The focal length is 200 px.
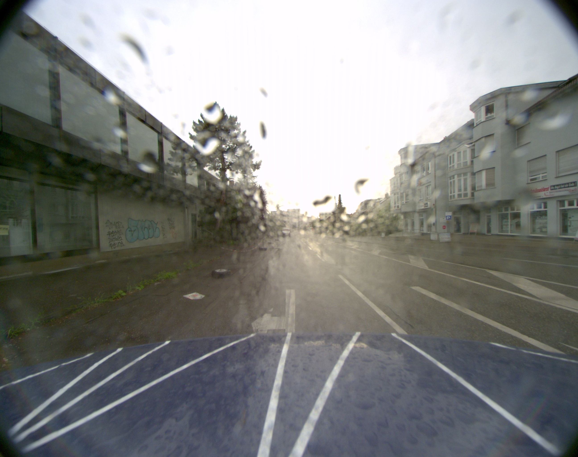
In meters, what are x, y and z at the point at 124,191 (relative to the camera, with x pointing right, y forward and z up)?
(-8.27, 10.11, 1.95)

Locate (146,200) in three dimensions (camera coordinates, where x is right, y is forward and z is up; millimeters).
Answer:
(-8323, 11778, 1776)

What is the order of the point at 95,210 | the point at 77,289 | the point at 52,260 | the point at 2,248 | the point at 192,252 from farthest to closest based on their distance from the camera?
the point at 192,252 → the point at 95,210 → the point at 52,260 → the point at 2,248 → the point at 77,289

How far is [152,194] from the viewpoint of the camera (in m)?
11.0

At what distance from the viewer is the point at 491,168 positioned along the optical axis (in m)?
17.1

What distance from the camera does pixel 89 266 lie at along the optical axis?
27.3ft

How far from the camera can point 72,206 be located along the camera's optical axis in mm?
9343

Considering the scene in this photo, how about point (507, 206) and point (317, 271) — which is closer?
point (317, 271)

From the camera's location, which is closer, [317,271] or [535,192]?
[317,271]

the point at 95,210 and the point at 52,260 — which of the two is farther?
the point at 95,210

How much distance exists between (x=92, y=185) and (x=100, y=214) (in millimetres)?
1342

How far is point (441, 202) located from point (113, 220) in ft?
91.4

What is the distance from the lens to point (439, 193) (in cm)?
2212

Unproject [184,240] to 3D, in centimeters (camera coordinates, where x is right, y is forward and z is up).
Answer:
(-821, 1583, -77)

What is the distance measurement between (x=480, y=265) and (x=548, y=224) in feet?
39.2

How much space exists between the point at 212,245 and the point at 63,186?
845cm

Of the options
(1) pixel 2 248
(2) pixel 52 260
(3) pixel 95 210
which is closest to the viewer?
(1) pixel 2 248

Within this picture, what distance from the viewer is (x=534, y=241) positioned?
1475 cm

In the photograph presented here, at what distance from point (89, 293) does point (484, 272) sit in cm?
1205

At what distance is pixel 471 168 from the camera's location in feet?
62.6

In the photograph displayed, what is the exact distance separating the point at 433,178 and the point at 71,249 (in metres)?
30.5

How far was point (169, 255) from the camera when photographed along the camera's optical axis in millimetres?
12598

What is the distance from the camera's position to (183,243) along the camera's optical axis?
1564cm
